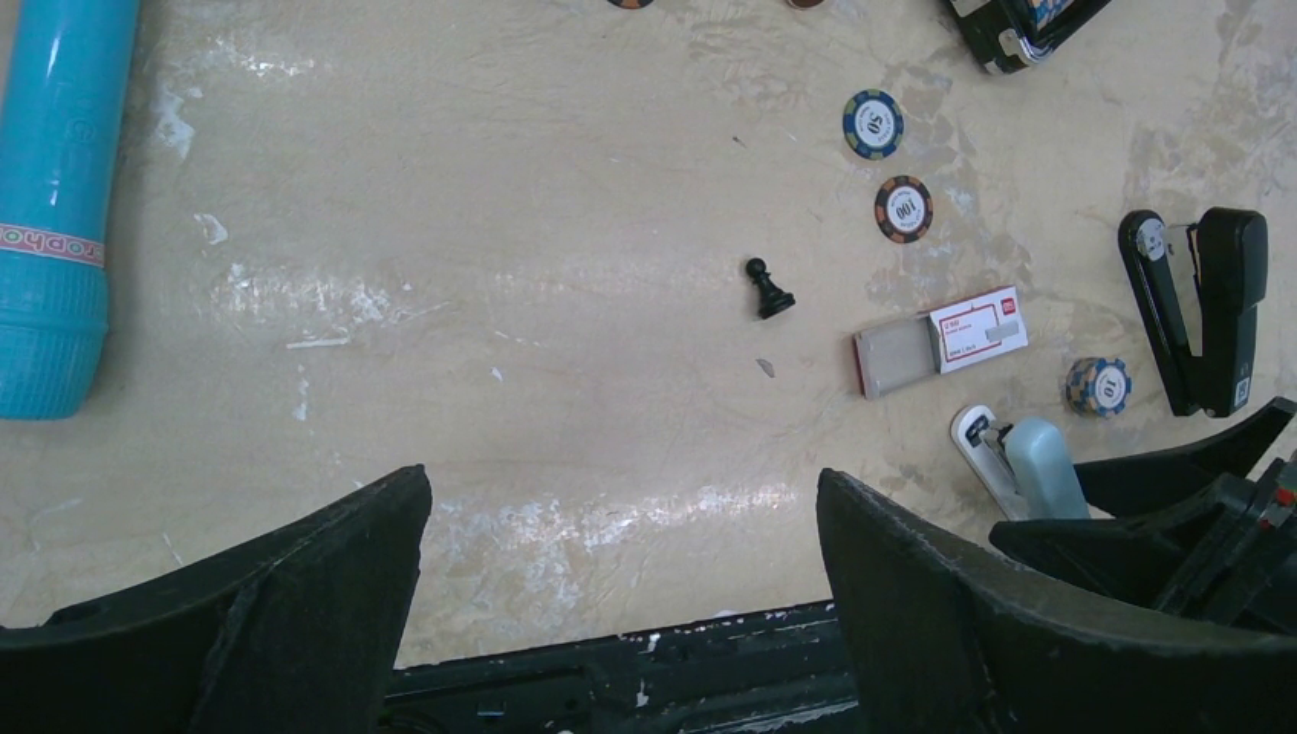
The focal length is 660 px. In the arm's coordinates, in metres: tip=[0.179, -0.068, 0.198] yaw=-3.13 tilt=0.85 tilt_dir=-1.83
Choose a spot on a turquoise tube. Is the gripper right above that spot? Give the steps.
Turquoise tube: pixel (54, 199)
Spot straight below the gripper: (529, 408)
Offset right in the picture ≈ -0.177 m
Offset up in the picture ≈ 0.084 m
Picture right, in the arm's axes = (cos(yaw), sin(yaw)) = (cos(-3.13), sin(-3.13)) = (-1.000, -0.012)
Picture up, in the arm's axes = (-sin(yaw), cos(yaw)) = (0.012, -1.000)
Move = offset right × picture right + offset up × picture up = -0.177 × (-1.000, -0.012) + 0.084 × (0.012, -1.000) = (0.178, -0.082) m
Goal = tip + move = (0.179, -0.068) + (0.178, -0.082) = (0.357, -0.150) m
Length of the move = √(0.178² + (-0.082)²) = 0.196 m
Lined up (within 0.02 m)? 0.196 ≥ 0.02, so no
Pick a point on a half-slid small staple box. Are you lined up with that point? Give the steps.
Half-slid small staple box: pixel (941, 337)
Spot straight below the gripper: (529, 408)
Offset right in the picture ≈ 0.241 m
Offset up in the picture ≈ 0.039 m
Picture right, in the arm's axes = (cos(yaw), sin(yaw)) = (cos(-3.13), sin(-3.13)) = (-1.000, -0.012)
Picture up, in the arm's axes = (-sin(yaw), cos(yaw)) = (0.012, -1.000)
Move = offset right × picture right + offset up × picture up = 0.241 × (-1.000, -0.012) + 0.039 × (0.012, -1.000) = (-0.241, -0.042) m
Goal = tip + move = (0.179, -0.068) + (-0.241, -0.042) = (-0.062, -0.110) m
Length of the move = √((-0.241)² + (-0.042)²) = 0.245 m
Lined up (within 0.02 m)? 0.245 ≥ 0.02, so no
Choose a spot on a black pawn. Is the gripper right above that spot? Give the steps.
Black pawn: pixel (768, 291)
Spot straight below the gripper: (529, 408)
Offset right in the picture ≈ 0.126 m
Offset up in the picture ≈ 0.063 m
Picture right, in the arm's axes = (cos(yaw), sin(yaw)) = (cos(-3.13), sin(-3.13)) = (-1.000, -0.012)
Picture up, in the arm's axes = (-sin(yaw), cos(yaw)) = (0.012, -1.000)
Move = offset right × picture right + offset up × picture up = 0.126 × (-1.000, -0.012) + 0.063 × (0.012, -1.000) = (-0.125, -0.065) m
Goal = tip + move = (0.179, -0.068) + (-0.125, -0.065) = (0.054, -0.133) m
Length of the move = √((-0.125)² + (-0.065)²) = 0.141 m
Lined up (within 0.02 m)? 0.141 ≥ 0.02, so no
